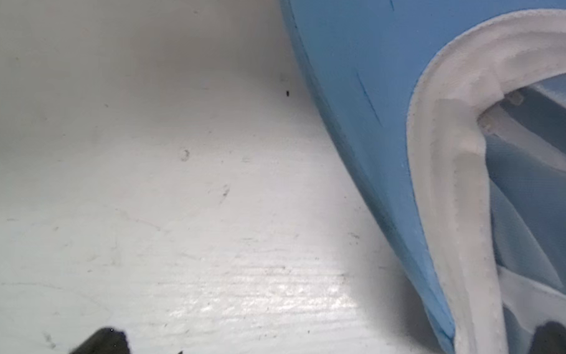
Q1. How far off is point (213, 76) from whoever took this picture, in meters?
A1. In camera coordinates, point (213, 76) has a depth of 0.157 meters.

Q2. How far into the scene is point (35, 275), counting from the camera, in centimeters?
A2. The z-distance from the camera to point (35, 275) is 16.5 centimeters.

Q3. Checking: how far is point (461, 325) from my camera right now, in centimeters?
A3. In this image, the depth of point (461, 325) is roughly 13.6 centimeters.

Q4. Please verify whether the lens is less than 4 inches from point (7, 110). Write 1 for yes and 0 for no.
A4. 0

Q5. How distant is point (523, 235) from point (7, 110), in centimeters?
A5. A string stretched from point (7, 110) to point (523, 235) would measure 17.9 centimeters.

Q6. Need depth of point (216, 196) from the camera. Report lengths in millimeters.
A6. Point (216, 196) is at a depth of 169 millimeters.

